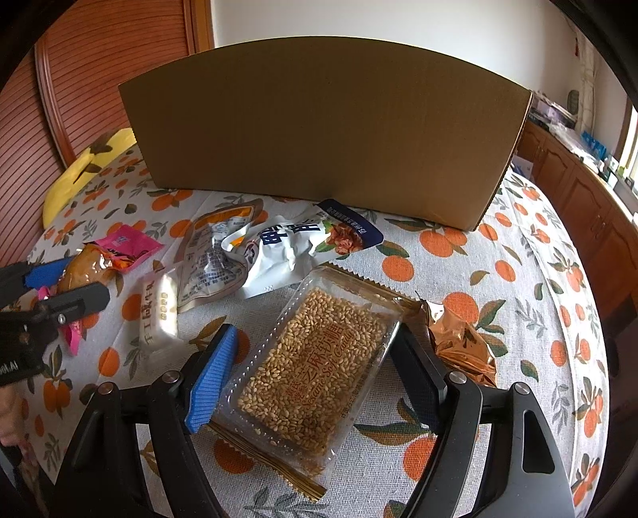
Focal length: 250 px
Q1. If I drew a straight line from pixel <229, 435> to pixel <211, 374>, how long would it be? Measure in centimeters. No need to be exact. Just the number.
A1. 3

Q2. What distance is pixel <262, 73> from the camera at? Measure in centimeters. No need to be exact. Just the number.
A2. 11

Q3. How far is the crinkled gold wrapper at pixel <463, 339> from pixel <512, 201>? Measure in centimeters. No need to be exact. Just the number.
A3. 22

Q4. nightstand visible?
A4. no

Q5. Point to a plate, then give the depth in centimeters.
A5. no plate in this image

Q6. From the camera's point of view, which is nearer: the sesame candy tray or pixel <153, 222>?
A6. sesame candy tray

